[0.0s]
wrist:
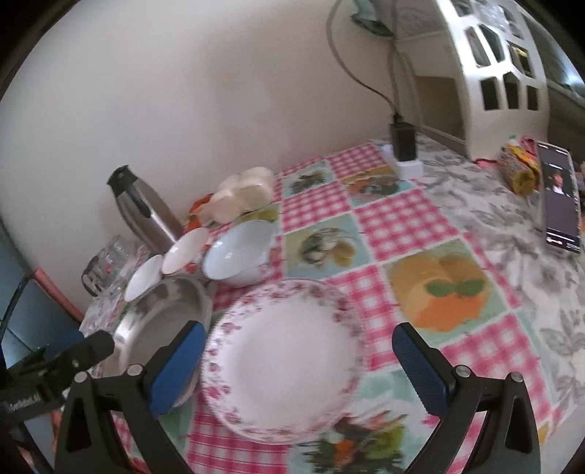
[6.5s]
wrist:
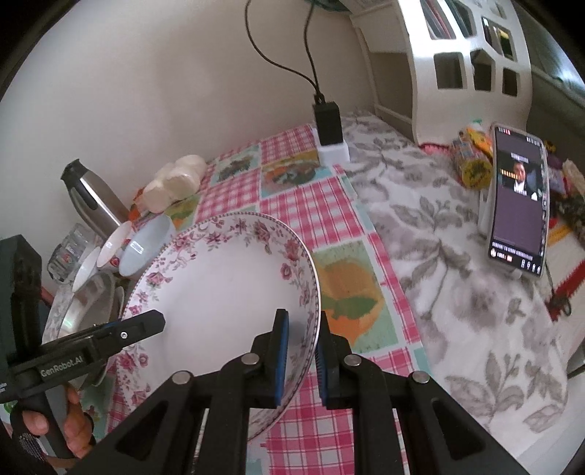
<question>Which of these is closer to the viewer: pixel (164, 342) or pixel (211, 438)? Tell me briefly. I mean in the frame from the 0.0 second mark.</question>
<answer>It's pixel (211, 438).</answer>
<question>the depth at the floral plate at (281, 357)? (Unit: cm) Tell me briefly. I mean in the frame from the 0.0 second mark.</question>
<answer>I'd estimate 21.8 centimeters.</answer>
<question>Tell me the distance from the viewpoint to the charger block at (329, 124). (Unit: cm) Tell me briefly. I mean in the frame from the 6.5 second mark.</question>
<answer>29.5 centimeters from the camera.</answer>
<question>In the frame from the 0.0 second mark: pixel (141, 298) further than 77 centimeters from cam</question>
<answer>no</answer>
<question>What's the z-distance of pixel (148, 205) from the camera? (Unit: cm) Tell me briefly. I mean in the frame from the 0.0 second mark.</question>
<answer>Close to 45.3 centimeters.</answer>
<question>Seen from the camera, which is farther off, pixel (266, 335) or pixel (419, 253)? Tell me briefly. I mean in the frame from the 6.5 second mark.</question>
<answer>The more distant is pixel (419, 253).</answer>
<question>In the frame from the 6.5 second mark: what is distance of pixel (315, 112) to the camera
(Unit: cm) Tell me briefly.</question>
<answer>28.0 centimeters, roughly.</answer>
